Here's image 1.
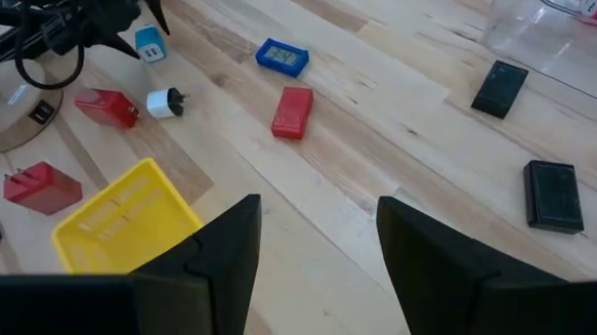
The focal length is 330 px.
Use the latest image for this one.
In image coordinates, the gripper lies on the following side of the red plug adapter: right.
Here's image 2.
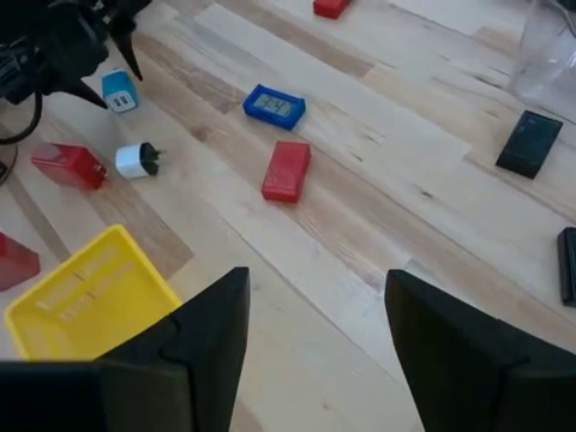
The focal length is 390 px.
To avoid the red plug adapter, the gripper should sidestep right.
